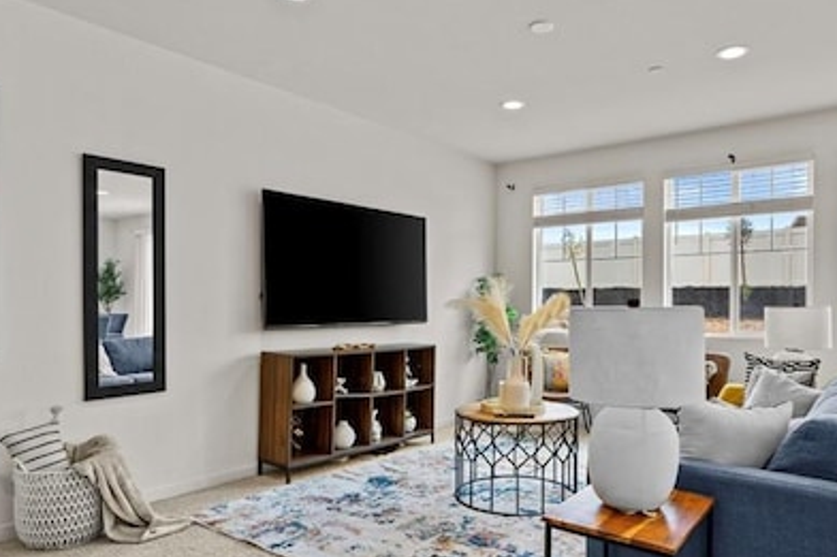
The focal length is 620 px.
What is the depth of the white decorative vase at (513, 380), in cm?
354.1
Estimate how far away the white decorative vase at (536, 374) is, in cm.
358.8
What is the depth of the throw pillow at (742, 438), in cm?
210.4
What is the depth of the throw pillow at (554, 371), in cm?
563.3
